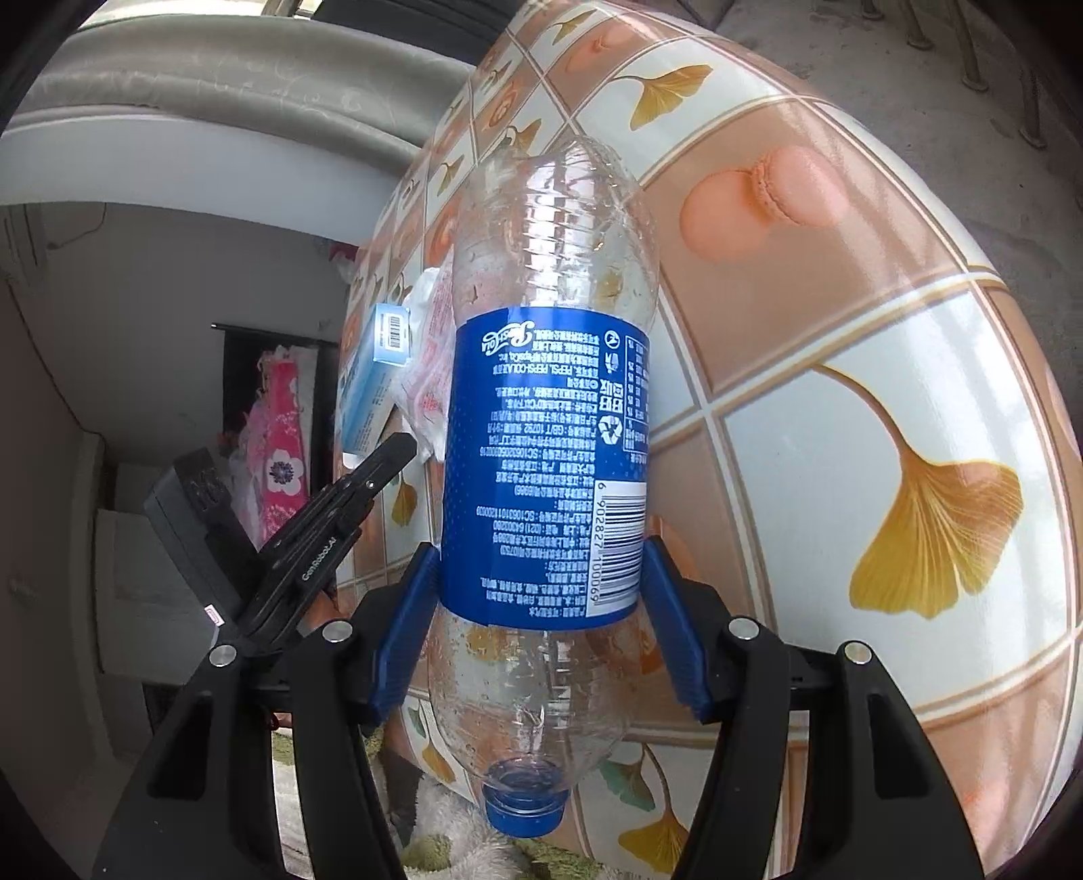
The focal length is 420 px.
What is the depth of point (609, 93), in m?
0.166
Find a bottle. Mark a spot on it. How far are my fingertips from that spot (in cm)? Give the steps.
Where the fingertips would meet: pixel (541, 561), depth ≈ 12.9 cm
Bottle: pixel (554, 270), depth ≈ 10.9 cm
Ahead = object depth - fingertip depth = 10.9 - 12.9 = -2.0 cm
Right of the fingertips ≈ 0.4 cm
Down from the fingertips ≈ -8.6 cm
Distance = √(ahead² + right² + down²) = √((-2.0)² + 0.4² + (-8.6)²) = 8.8 cm
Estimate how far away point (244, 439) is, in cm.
222.9
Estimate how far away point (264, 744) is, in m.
0.053
